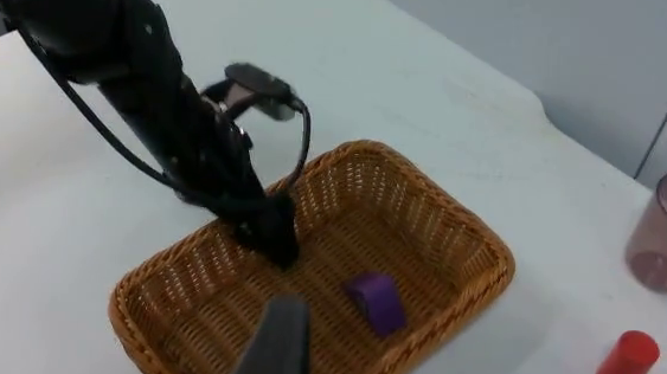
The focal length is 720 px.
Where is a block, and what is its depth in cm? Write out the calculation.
Position in the image: (374, 301)
Edges: (362, 273), (400, 328)
Size in pixels = sqrt((400 - 362)**2 + (328 - 273)**2) = 67 px
Physical size ~ 5.5 cm
Depth = focal length * physical size / size in pixels = 720 * 5.5 / 67 = 59.1 cm
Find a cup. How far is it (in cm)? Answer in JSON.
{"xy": [652, 231], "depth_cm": 62.4}
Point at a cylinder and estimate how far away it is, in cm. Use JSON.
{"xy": [627, 365], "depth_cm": 55.0}
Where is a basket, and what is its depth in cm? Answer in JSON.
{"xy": [485, 249], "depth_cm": 61.1}
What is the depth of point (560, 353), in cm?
61.1
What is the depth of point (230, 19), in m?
0.94
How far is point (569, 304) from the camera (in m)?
0.64
